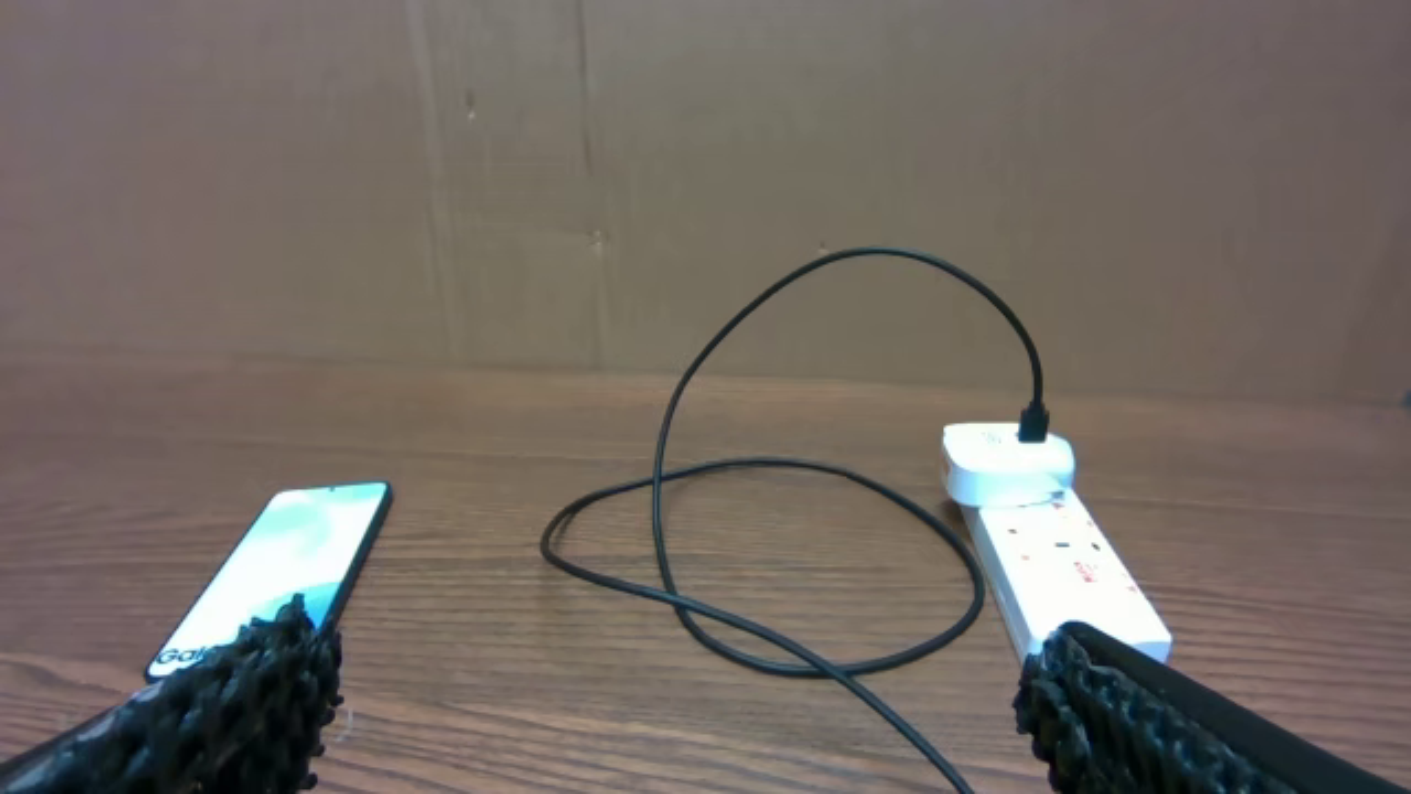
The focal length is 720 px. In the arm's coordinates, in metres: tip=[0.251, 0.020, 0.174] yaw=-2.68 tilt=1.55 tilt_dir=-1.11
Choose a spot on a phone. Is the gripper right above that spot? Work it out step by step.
Phone: at (305, 543)
Where the gripper would land: below the image
Error right in the image ~ -0.232 m
Error up in the image ~ 0.262 m
Image right, in the arm's axes = (cos(yaw), sin(yaw)) = (cos(-2.68), sin(-2.68)) = (-0.895, -0.445)
Image up, in the arm's axes = (-sin(yaw), cos(yaw)) = (0.445, -0.895)
Move = error right * image right + error up * image up = -0.232 * (-0.895, -0.445) + 0.262 * (0.445, -0.895) = (0.324, -0.131) m
Goal = tip + move = (0.251, 0.020) + (0.324, -0.131) = (0.575, -0.111) m
Length of the move = sqrt(0.324**2 + (-0.131)**2) = 0.349 m
Lined up (within 0.02 m)? 0.349 >= 0.02, so no
